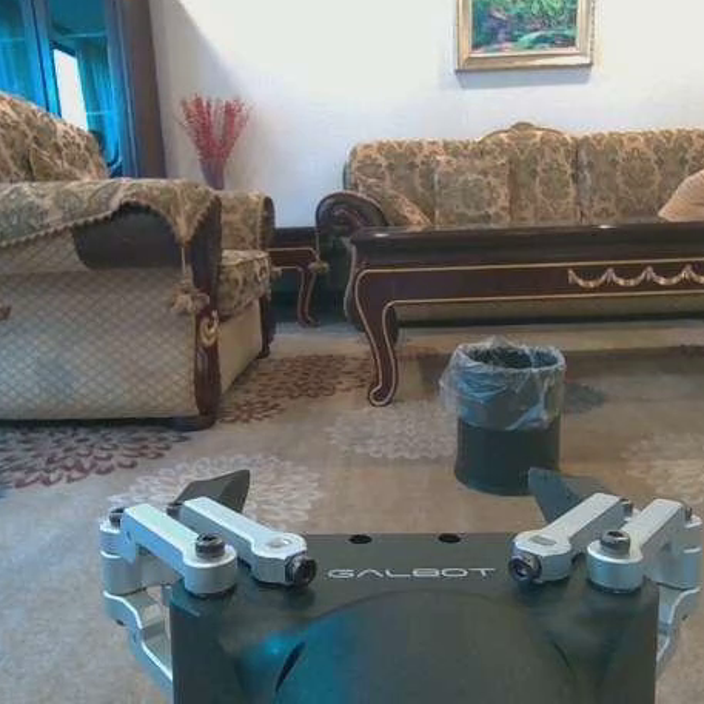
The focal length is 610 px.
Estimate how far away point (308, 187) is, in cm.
372.6
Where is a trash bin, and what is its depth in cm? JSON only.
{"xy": [499, 384], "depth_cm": 118.4}
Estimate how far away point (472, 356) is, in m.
1.363
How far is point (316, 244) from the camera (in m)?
2.967
